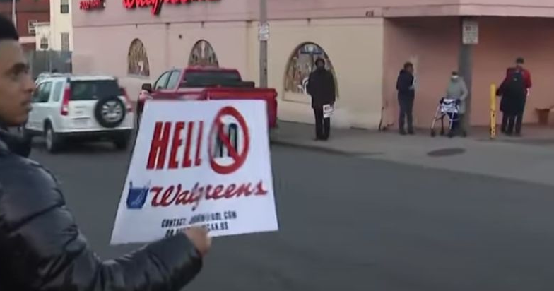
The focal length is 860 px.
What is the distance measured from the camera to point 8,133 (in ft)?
7.01

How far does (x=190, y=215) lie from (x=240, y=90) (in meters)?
16.5

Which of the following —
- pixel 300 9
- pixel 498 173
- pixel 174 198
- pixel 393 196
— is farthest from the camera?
pixel 300 9

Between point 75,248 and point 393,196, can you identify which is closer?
point 75,248

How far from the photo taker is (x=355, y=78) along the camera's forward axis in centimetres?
2260

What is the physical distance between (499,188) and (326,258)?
6.06 meters

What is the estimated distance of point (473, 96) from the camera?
22862 mm

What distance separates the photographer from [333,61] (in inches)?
921

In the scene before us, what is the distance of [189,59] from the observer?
3222cm

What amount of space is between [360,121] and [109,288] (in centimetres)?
2068

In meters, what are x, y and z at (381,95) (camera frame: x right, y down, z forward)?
(2.65, -1.27, 21.73)

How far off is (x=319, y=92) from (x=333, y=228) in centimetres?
1070

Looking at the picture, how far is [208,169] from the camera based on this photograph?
2.73 meters

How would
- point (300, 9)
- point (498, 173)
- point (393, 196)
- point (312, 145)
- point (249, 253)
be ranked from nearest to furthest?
point (249, 253) → point (393, 196) → point (498, 173) → point (312, 145) → point (300, 9)

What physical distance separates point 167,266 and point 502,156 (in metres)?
15.4

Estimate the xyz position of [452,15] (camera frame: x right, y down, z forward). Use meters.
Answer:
(4.08, -3.03, 19.76)

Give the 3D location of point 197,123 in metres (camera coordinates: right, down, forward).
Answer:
(-0.25, -0.07, 2.69)

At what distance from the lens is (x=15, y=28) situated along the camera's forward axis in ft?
7.52

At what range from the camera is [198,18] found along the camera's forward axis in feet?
102

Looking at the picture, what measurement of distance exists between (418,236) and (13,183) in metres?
7.68

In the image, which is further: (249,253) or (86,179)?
(86,179)

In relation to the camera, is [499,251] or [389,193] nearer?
[499,251]

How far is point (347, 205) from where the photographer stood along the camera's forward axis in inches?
448
